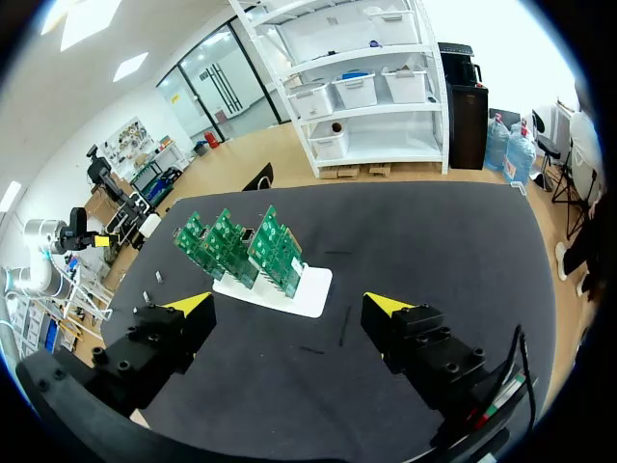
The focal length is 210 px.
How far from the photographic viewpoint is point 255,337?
275 mm

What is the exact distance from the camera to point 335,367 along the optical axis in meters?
0.205

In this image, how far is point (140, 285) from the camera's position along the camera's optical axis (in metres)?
0.491

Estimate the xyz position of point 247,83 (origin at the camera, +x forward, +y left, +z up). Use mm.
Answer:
(2862, 850, 2483)

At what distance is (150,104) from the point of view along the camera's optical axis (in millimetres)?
3004

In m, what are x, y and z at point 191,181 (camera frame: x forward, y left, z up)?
(3.128, 1.798, 0.748)

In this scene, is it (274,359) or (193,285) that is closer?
(274,359)

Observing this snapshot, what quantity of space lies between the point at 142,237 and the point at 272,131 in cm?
259.7

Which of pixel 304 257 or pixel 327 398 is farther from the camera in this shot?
pixel 304 257

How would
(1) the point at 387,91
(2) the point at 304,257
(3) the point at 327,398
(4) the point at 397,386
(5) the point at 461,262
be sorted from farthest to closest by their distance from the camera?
(1) the point at 387,91, (2) the point at 304,257, (5) the point at 461,262, (3) the point at 327,398, (4) the point at 397,386

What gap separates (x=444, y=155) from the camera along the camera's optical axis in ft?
3.713

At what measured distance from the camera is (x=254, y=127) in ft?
11.747

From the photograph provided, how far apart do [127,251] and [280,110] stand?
132.74 inches

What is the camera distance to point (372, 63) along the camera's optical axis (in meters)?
1.155

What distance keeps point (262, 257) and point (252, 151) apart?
293.0 centimetres

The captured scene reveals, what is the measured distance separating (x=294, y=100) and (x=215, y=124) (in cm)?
324.6

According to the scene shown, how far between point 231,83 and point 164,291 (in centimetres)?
378.2

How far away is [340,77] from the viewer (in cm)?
124.2

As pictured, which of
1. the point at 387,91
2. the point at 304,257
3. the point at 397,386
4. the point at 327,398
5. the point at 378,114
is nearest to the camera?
the point at 397,386

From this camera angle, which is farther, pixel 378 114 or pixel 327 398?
pixel 378 114

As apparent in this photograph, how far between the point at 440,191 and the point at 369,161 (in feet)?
4.096

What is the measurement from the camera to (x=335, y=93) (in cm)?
123.7

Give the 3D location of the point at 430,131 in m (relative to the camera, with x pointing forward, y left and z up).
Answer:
(1.376, -1.193, 0.831)
